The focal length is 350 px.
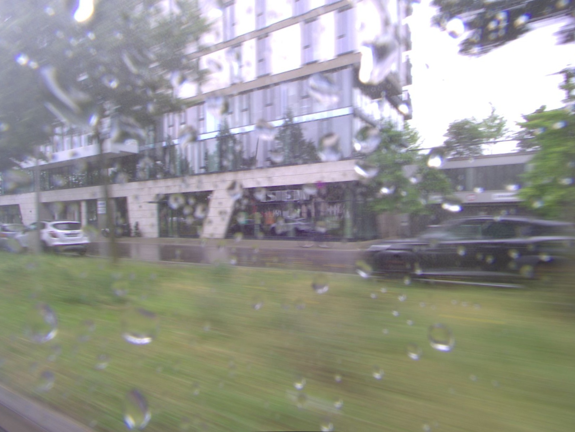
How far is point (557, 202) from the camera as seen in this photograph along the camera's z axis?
16.1m

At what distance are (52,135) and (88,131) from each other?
5.08 feet

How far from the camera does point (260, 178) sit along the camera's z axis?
23.4 meters

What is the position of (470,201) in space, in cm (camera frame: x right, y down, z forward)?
(1361, -102, 2600)

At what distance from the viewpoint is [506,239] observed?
6.78 metres

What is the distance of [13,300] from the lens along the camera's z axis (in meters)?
6.30

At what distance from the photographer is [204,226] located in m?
26.1

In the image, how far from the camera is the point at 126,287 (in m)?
6.30

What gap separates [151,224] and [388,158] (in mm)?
20188

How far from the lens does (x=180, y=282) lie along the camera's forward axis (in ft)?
22.3

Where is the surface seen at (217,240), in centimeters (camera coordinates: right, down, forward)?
(-462, 159, 2358)

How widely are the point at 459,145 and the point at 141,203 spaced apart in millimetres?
27564

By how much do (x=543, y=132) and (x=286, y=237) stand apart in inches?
570

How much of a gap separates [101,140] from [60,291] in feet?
15.3

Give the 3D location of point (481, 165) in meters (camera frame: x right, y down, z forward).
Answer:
(14.21, -3.54, 25.65)

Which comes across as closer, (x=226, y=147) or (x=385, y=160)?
(x=385, y=160)

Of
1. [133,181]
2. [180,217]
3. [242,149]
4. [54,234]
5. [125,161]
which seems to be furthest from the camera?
[125,161]

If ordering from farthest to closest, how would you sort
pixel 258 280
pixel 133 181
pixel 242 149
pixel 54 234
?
pixel 133 181 > pixel 242 149 > pixel 54 234 > pixel 258 280

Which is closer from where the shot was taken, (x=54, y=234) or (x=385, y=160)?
(x=54, y=234)

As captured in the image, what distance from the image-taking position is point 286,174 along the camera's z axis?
877 inches

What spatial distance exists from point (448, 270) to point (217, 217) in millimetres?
20182

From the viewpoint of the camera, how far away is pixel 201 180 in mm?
26323

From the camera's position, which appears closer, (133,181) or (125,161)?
(133,181)
